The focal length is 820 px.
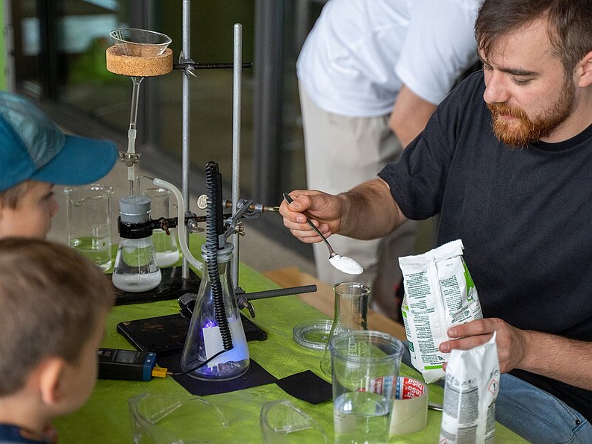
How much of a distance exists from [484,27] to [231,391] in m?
0.81

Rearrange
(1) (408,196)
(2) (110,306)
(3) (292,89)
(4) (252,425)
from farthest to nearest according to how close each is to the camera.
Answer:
(3) (292,89) > (1) (408,196) > (4) (252,425) > (2) (110,306)

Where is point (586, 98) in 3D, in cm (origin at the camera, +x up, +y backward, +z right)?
(23, -154, 54)

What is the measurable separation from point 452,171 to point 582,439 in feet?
1.99

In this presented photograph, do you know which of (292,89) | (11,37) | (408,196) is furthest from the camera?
(11,37)

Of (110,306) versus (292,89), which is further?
(292,89)

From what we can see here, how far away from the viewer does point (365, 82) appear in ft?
8.28

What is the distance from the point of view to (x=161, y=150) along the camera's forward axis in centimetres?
460

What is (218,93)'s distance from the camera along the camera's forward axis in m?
4.23

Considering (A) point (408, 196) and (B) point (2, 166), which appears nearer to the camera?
(B) point (2, 166)

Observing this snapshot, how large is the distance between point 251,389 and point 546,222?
676 mm

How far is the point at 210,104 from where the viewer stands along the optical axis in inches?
169

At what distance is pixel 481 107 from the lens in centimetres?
172

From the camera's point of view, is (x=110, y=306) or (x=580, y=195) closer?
(x=110, y=306)

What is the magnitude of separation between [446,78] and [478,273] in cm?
76

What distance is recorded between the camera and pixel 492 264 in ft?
5.43

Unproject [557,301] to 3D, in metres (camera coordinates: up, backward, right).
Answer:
(-0.15, -1.57, 0.50)

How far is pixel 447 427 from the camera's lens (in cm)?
108

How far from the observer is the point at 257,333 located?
4.80 feet

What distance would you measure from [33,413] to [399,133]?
64.5 inches

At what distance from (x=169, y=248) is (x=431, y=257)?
0.69 metres

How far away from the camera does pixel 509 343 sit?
4.45 feet

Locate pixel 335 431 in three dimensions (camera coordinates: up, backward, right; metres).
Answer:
(-0.29, -1.15, 0.06)
